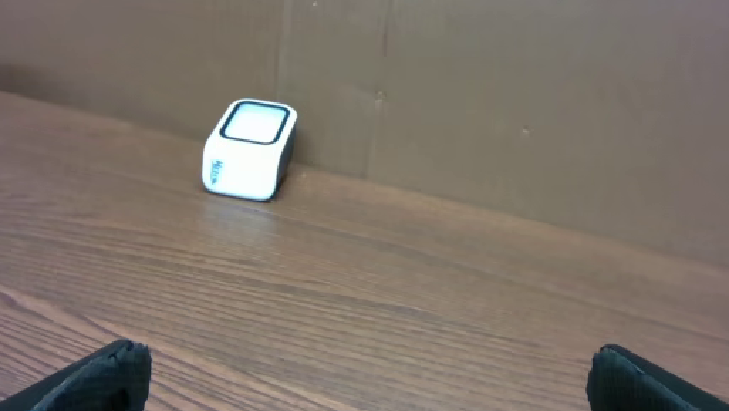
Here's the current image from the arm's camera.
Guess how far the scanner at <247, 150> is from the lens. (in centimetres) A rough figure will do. 53 centimetres
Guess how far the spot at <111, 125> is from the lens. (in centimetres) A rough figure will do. 71 centimetres
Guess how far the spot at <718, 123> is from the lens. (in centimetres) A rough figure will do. 51 centimetres
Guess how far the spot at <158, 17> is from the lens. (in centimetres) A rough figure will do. 66 centimetres
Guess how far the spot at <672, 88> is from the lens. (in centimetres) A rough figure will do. 51 centimetres
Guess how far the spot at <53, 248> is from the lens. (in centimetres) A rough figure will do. 42 centimetres
